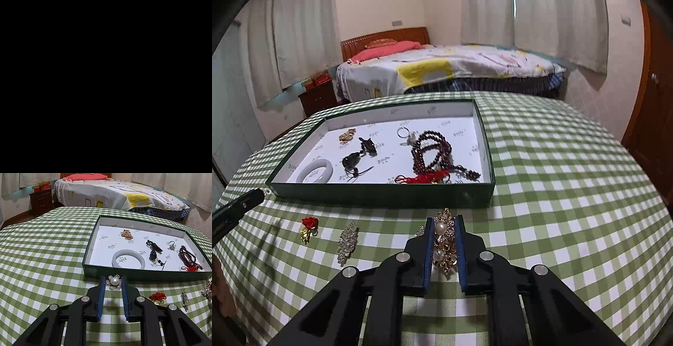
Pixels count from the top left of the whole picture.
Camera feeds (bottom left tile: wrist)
line length the pearl flower brooch near (114, 282) to the spot at (149, 278):
8.4 centimeters
depth reading for the checked cloth near (37, 254):
21.8 centimeters
the green tray near (147, 274) z-depth:
16.7 centimeters
the red charm near (157, 297) distance from viewpoint:
15.2 centimeters
